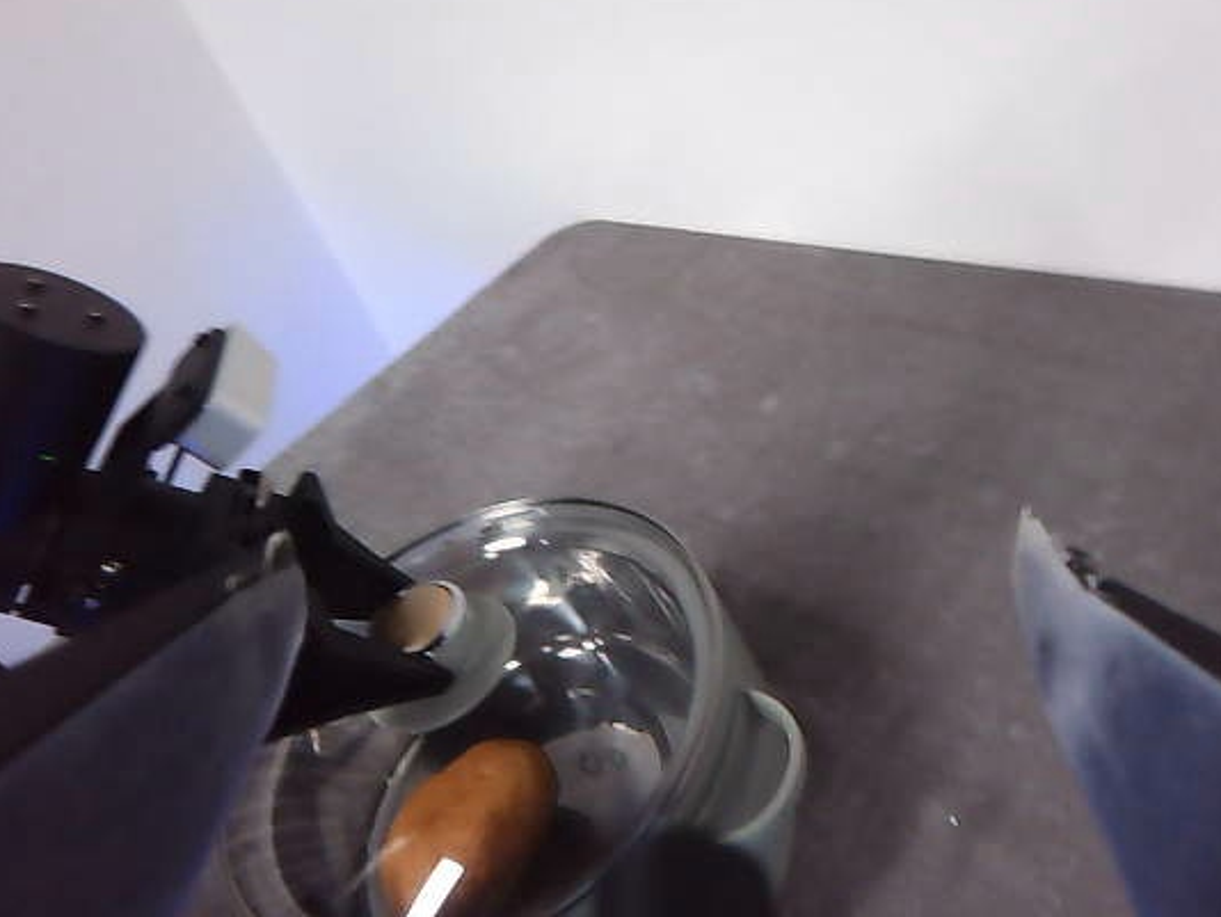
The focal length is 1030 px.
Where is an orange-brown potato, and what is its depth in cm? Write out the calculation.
Position in the image: (479, 815)
Opposite edges: (410, 796), (524, 865)
Span in the image = √((524 - 410)² + (865 - 796)²) = 133 px
Physical span ≈ 6.0 cm
Distance = focal length × physical span / span in the image = 1030 × 6.0 / 133 = 46.5 cm
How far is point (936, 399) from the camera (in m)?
0.724
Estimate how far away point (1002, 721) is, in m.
0.522
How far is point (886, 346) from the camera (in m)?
0.787
